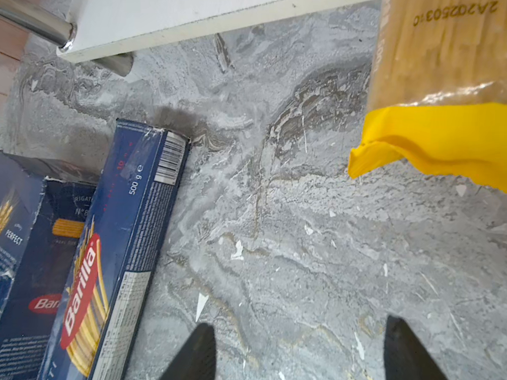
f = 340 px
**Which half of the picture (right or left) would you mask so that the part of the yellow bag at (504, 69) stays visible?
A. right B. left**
B

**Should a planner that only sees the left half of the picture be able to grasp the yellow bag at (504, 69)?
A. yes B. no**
B

